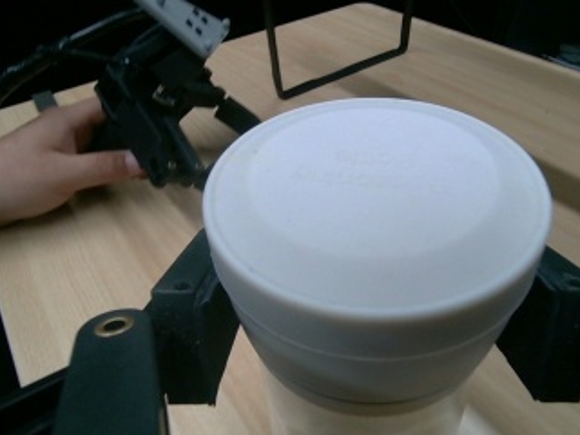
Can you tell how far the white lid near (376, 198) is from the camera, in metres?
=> 0.065 metres.
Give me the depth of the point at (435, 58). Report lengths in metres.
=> 0.468 metres.
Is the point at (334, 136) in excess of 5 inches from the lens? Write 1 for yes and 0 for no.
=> 0
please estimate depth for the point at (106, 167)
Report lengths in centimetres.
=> 29.8 centimetres.
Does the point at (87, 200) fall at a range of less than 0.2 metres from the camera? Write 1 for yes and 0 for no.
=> 0
